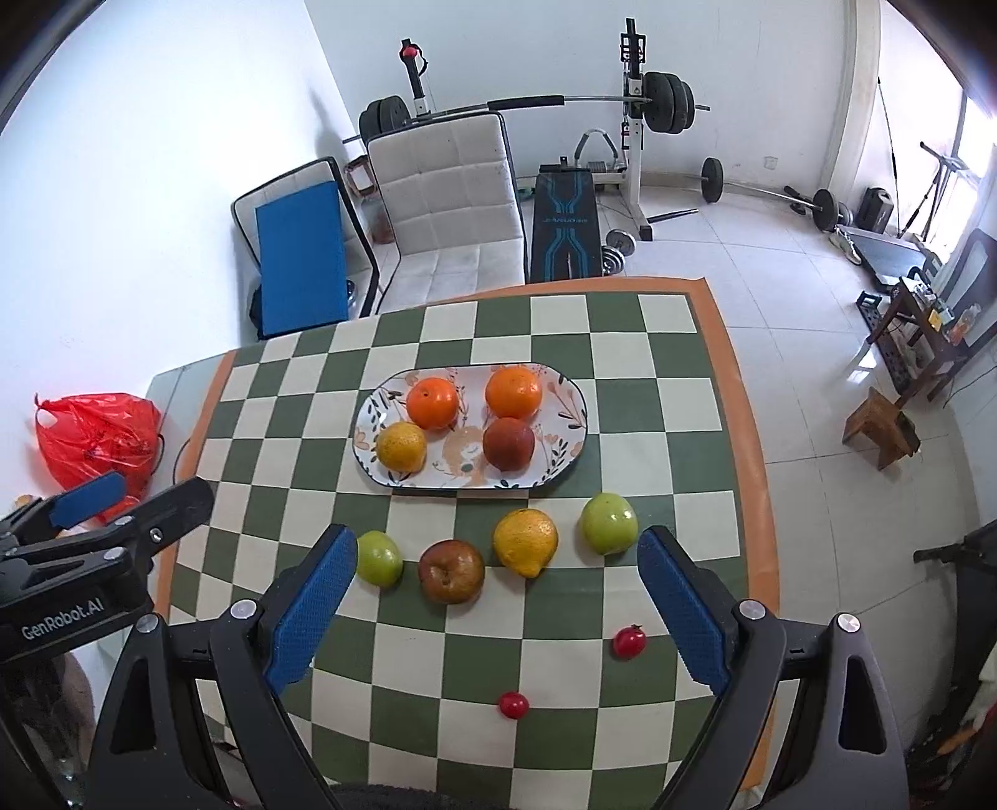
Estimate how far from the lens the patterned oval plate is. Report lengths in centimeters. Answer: approx. 44 cm
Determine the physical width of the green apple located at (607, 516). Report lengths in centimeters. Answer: approx. 5 cm
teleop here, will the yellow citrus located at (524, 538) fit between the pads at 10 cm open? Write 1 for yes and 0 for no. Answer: 1
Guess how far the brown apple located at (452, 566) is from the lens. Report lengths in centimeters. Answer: approx. 34 cm
